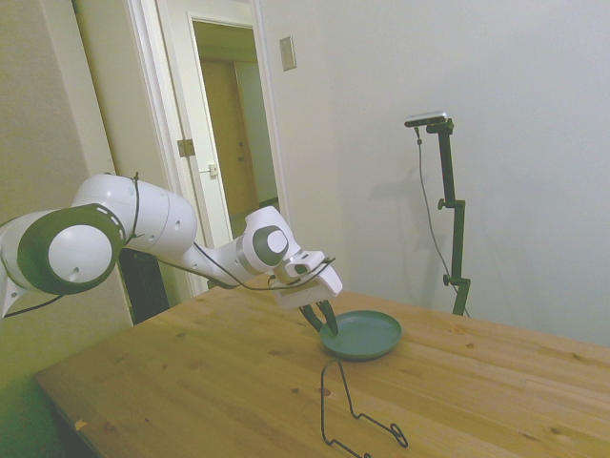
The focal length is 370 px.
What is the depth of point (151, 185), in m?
0.58
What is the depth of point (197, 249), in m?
0.77
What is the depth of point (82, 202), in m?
0.52
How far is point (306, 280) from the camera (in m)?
0.86
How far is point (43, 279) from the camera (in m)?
0.41
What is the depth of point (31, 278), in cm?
41.8
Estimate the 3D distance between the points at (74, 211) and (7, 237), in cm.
8.7
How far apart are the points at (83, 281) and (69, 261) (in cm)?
3.1
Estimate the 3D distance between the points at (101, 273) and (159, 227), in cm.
13.3
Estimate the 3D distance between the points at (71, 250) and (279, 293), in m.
0.57
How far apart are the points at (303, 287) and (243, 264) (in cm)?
17.4
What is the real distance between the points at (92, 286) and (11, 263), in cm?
9.2
